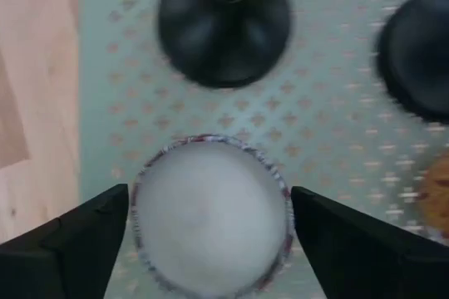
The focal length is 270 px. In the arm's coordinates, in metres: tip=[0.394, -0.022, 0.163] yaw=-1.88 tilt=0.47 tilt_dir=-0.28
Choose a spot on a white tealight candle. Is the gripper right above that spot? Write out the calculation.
White tealight candle: at (209, 218)
Spot straight below the gripper: (211, 196)
Gap right in the image ≈ -0.002 m
Gap up in the image ≈ -0.007 m
Image right, in the arm's axes = (cos(yaw), sin(yaw)) = (cos(-1.88), sin(-1.88)) = (-0.304, -0.953)
Image up, in the arm's axes = (-sin(yaw), cos(yaw)) = (0.953, -0.304)
Move = gap right × image right + gap up × image up = -0.002 × (-0.304, -0.953) + (-0.007) × (0.953, -0.304) = (-0.006, 0.004) m
Target = tip + move = (0.394, -0.022) + (-0.006, 0.004) = (0.388, -0.018) m
Length of the move = √((-0.006)² + 0.004²) = 0.007 m
Lined up (within 0.02 m)? 0.007 < 0.02, so yes
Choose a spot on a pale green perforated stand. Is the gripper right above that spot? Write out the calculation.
Pale green perforated stand: at (318, 117)
Spot straight below the gripper: (211, 196)
Gap right in the image ≈ 0.056 m
Gap up in the image ≈ 0.038 m
Image right, in the arm's axes = (cos(yaw), sin(yaw)) = (cos(-1.88), sin(-1.88)) = (-0.304, -0.953)
Image up, in the arm's axes = (-sin(yaw), cos(yaw)) = (0.953, -0.304)
Move = gap right × image right + gap up × image up = 0.056 × (-0.304, -0.953) + 0.038 × (0.953, -0.304) = (0.019, -0.065) m
Target = tip + move = (0.394, -0.022) + (0.019, -0.065) = (0.413, -0.087) m
Length of the move = √(0.019² + (-0.065)²) = 0.068 m
Lined up (within 0.02 m)? 0.068 ≥ 0.02, so no
